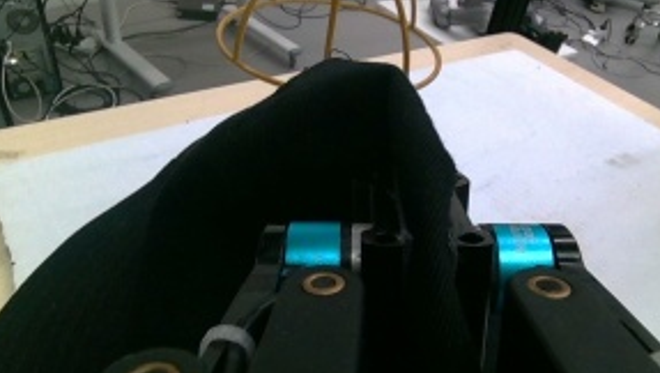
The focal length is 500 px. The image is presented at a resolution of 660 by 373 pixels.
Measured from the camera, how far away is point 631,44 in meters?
2.800

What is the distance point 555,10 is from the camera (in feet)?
10.137

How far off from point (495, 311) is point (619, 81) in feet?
9.054

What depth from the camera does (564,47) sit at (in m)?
2.556

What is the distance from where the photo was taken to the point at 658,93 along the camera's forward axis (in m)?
2.334

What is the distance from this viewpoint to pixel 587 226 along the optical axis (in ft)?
1.689

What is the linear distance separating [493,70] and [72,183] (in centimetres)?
61.7

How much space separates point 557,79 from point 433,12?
1.920m

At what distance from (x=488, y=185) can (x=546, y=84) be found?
1.057ft

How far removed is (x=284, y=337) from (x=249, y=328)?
11 mm

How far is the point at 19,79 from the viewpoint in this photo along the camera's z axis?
5.344 ft

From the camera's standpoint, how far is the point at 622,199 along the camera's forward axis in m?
0.561

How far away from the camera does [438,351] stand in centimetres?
7.4

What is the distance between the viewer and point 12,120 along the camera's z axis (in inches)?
62.10

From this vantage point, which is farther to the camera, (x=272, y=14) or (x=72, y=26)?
(x=272, y=14)

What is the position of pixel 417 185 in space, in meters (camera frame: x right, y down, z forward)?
(0.017, 0.000, 0.093)

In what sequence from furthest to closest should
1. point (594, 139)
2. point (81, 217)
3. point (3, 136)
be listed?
1. point (594, 139)
2. point (3, 136)
3. point (81, 217)

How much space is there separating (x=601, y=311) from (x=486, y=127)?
614 mm

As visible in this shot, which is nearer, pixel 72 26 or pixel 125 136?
pixel 125 136

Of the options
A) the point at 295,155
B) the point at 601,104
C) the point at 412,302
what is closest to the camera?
the point at 412,302

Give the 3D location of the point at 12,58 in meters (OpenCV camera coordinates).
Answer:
(-0.905, -0.366, 1.470)

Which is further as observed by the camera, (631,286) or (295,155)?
(631,286)

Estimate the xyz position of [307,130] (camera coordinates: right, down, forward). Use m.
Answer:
(-0.005, -0.014, 0.124)
